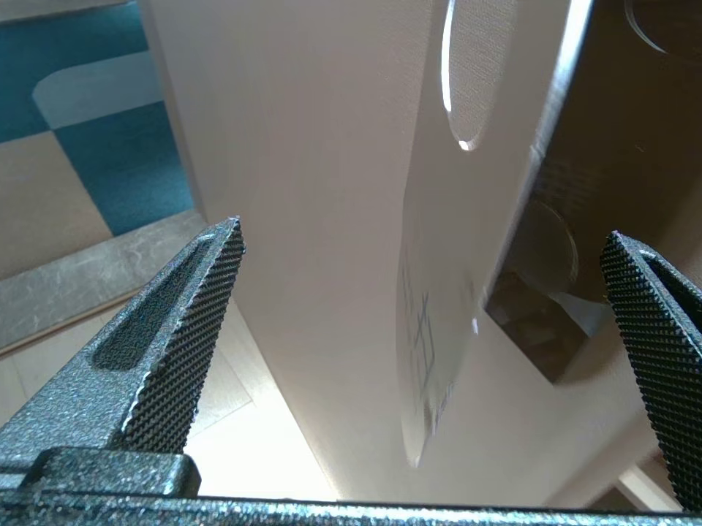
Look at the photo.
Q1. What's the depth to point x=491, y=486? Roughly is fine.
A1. Approximately 29 cm.

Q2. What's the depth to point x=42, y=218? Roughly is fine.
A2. Approximately 147 cm.

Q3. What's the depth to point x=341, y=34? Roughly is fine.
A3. Approximately 26 cm.

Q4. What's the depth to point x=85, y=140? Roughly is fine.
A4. Approximately 174 cm.

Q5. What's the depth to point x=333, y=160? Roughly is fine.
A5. Approximately 34 cm.

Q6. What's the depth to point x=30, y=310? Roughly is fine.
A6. Approximately 123 cm.

